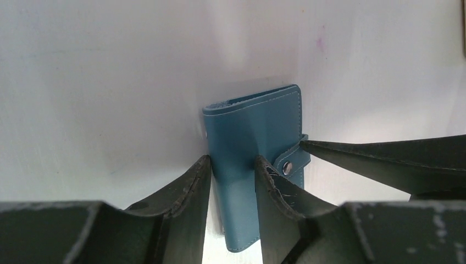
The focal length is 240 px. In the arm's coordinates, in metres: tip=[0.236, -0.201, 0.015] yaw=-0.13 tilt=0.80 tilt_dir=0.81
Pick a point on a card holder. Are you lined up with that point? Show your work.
Card holder: pixel (254, 121)
Where the gripper would land, going straight down: (231, 161)
Error right in the image ~ 0.015 m
Error up in the image ~ 0.025 m
Image right, in the arm's axes = (cos(yaw), sin(yaw)) = (cos(-0.13), sin(-0.13)) = (0.992, -0.130)
Image up, in the arm's axes = (-sin(yaw), cos(yaw)) = (0.130, 0.992)
Move = error right * image right + error up * image up = 0.015 * (0.992, -0.130) + 0.025 * (0.130, 0.992) = (0.018, 0.023) m
New position = tip + move = (0.236, -0.201) + (0.018, 0.023) = (0.254, -0.178) m
Distance to move = sqrt(0.018**2 + 0.023**2) = 0.029 m
Lined up (within 0.02 m)? 0.029 >= 0.02, so no
